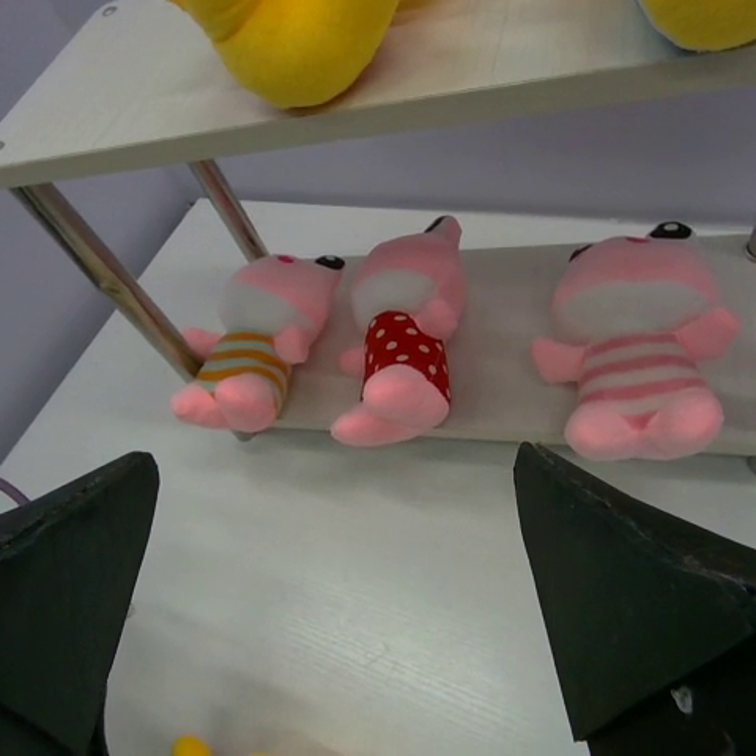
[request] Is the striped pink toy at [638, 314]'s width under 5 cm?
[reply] no
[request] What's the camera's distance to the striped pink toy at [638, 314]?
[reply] around 41.3 cm
